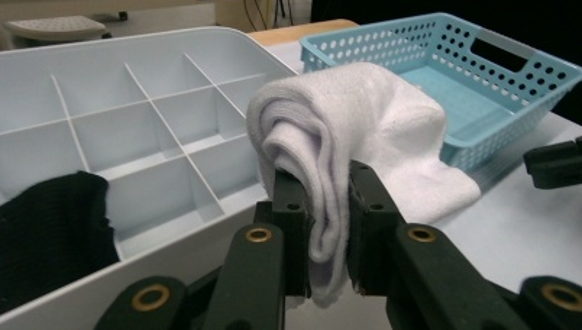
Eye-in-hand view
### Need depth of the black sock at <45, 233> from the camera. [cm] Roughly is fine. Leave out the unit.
16

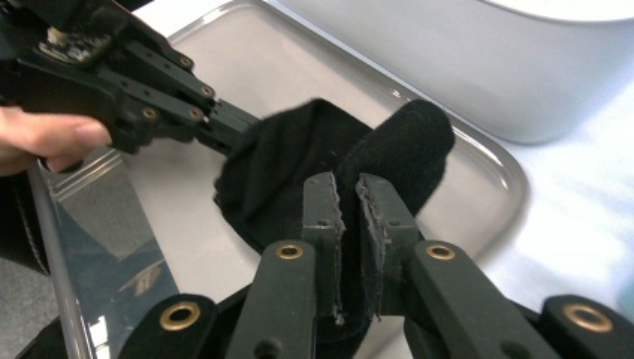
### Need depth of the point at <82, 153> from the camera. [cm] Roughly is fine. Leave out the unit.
16

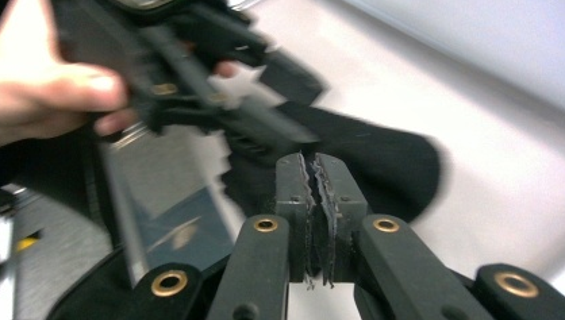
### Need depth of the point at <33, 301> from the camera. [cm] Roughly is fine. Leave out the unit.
91

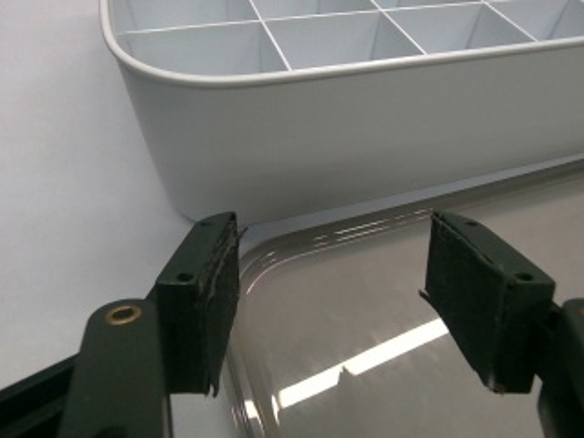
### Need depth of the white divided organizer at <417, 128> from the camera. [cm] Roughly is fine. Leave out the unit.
15

